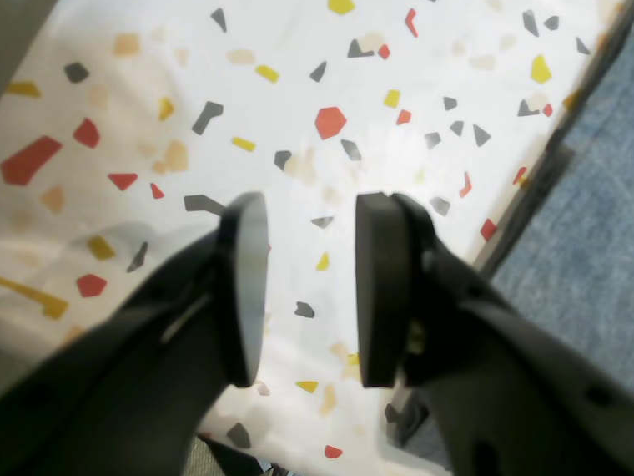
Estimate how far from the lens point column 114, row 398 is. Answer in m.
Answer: Roughly 0.063 metres.
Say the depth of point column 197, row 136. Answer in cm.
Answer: Roughly 17.8 centimetres.
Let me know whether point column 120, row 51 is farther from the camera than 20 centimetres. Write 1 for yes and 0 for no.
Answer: 0
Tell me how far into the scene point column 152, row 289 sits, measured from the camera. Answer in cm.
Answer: Roughly 8.5 centimetres.
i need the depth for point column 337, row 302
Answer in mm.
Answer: Roughly 193 millimetres.
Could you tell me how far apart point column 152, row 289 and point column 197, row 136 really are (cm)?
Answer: Roughly 10.6 centimetres.
